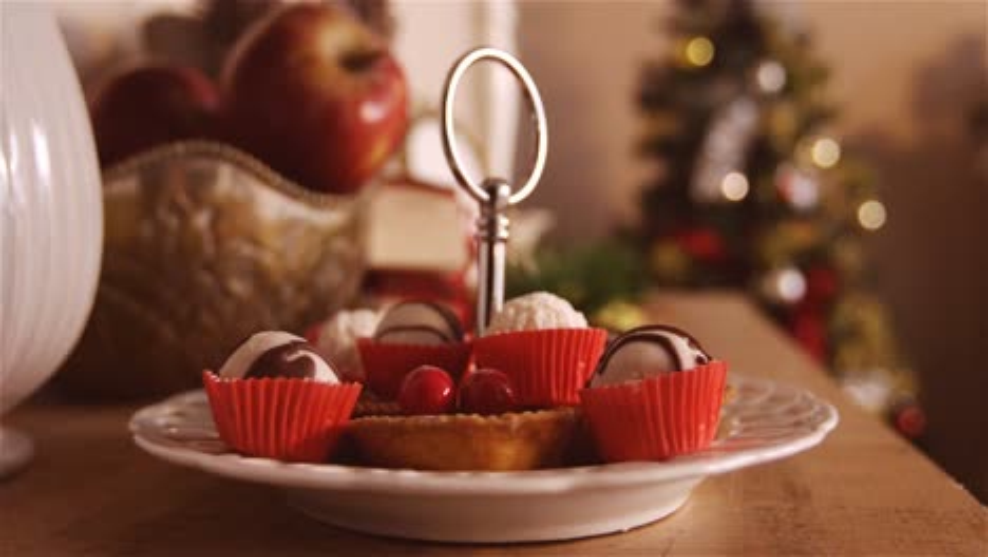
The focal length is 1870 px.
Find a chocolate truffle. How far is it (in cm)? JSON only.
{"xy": [277, 359], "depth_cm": 56.8}
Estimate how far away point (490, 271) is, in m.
0.655
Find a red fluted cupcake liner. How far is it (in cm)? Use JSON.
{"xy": [281, 416], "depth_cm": 55.7}
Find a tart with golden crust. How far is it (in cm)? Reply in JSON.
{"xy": [467, 439], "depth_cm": 54.4}
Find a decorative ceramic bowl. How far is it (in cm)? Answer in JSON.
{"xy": [207, 266], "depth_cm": 82.3}
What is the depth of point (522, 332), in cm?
59.3
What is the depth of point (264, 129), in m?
0.820
